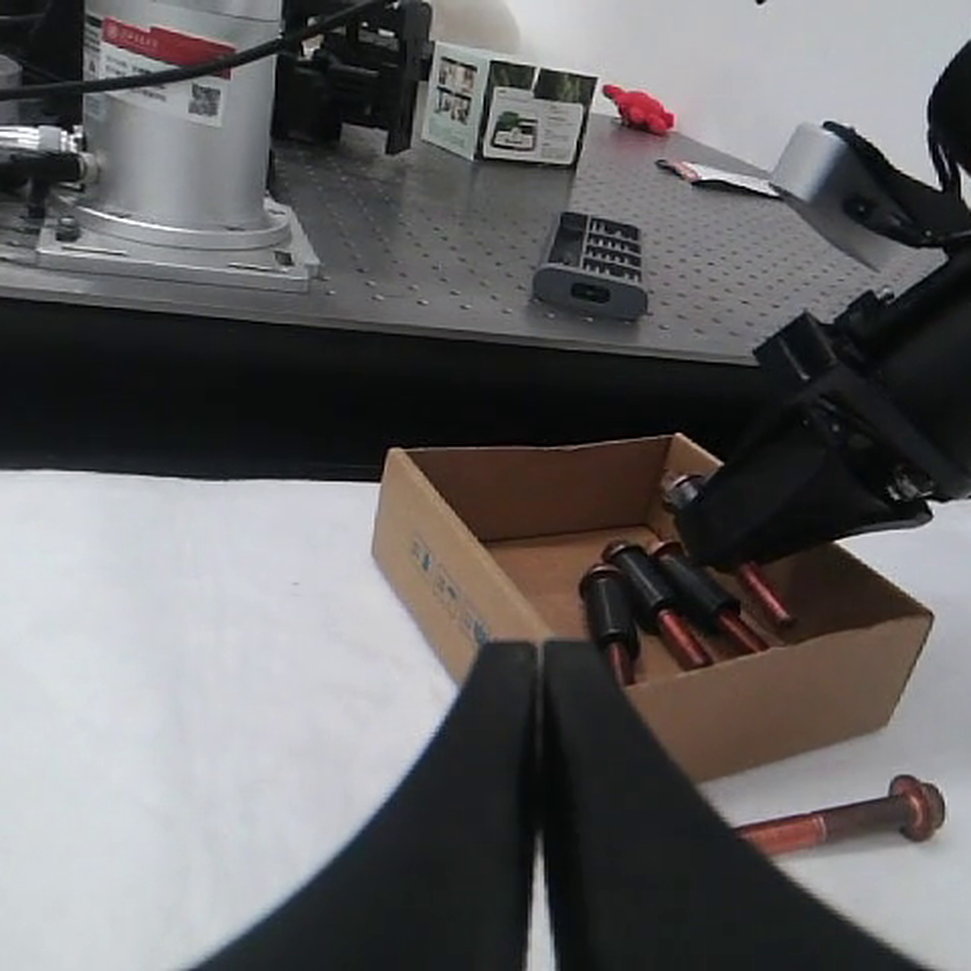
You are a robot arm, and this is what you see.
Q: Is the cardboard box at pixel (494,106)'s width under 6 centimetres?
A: No.
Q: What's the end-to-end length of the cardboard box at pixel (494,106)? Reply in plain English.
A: The object referred to as the cardboard box at pixel (494,106) is roughly 15.9 centimetres long.
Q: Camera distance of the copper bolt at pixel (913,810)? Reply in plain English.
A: The copper bolt at pixel (913,810) sits 31.1 centimetres from the camera.
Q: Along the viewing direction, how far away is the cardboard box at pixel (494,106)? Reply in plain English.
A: The cardboard box at pixel (494,106) has a depth from the camera of 94.6 centimetres.
